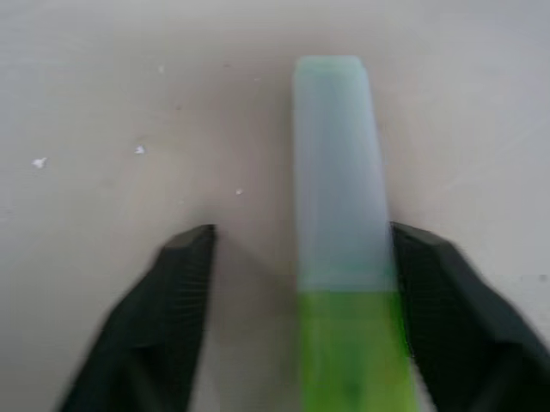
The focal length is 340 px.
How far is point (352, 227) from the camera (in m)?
0.090
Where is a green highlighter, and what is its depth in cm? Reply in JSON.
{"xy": [356, 362], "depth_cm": 7.7}
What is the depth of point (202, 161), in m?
0.112
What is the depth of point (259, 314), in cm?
9.4
